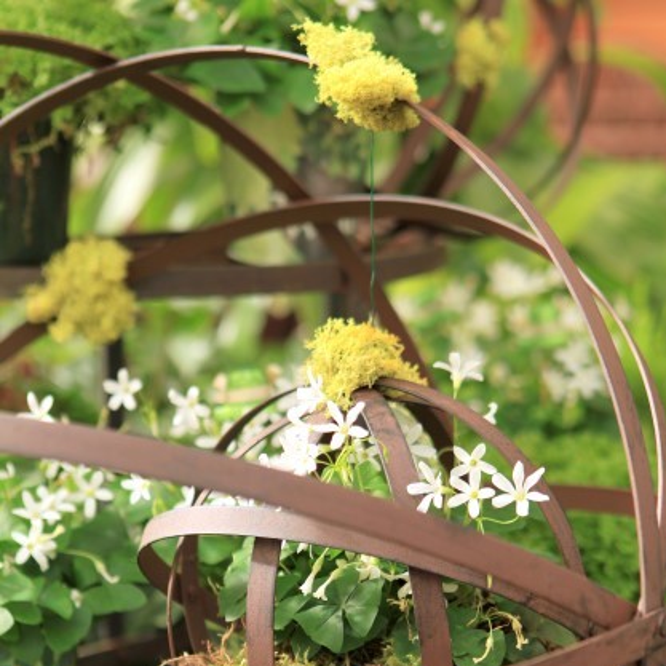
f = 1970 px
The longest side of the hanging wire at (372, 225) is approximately 78 millimeters.
